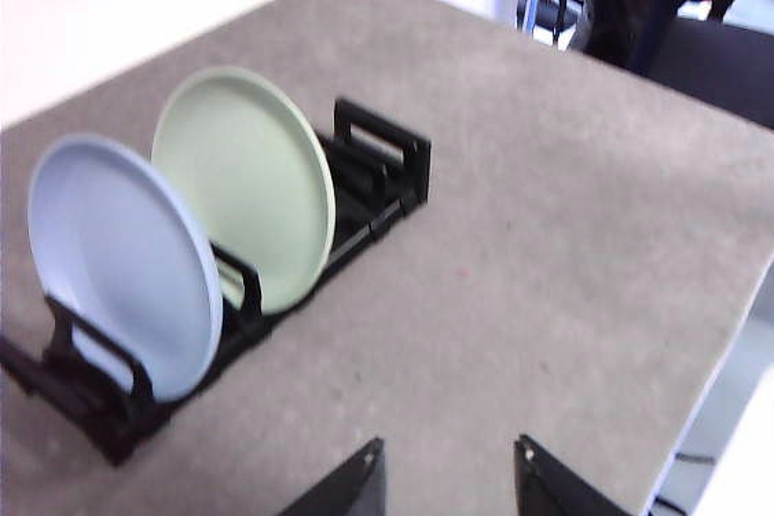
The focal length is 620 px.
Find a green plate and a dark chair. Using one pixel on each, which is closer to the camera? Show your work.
Green plate: pixel (246, 185), depth ≈ 53.1 cm
Dark chair: pixel (714, 62), depth ≈ 145.5 cm
Compare the depths: 53.1 < 145.5
Closer: green plate
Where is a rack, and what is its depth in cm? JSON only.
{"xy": [360, 179], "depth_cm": 63.7}
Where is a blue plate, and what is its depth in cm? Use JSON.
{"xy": [127, 264], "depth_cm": 47.7}
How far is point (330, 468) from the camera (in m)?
0.484
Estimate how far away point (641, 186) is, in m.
0.722
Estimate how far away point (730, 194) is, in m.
0.724
